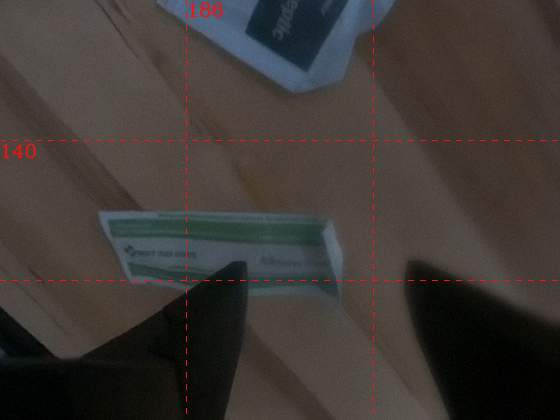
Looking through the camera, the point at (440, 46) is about 3.7 in away.
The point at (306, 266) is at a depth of 5.0 in.
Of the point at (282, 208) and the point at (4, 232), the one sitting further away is the point at (4, 232).
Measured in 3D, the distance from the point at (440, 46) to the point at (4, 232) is 6.6 in.
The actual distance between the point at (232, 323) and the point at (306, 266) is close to 1.7 in.
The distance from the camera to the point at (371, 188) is 4.4 in.
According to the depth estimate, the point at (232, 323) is 3.5 in from the camera.
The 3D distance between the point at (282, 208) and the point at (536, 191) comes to 2.9 in.
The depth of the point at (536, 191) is 4.0 in.
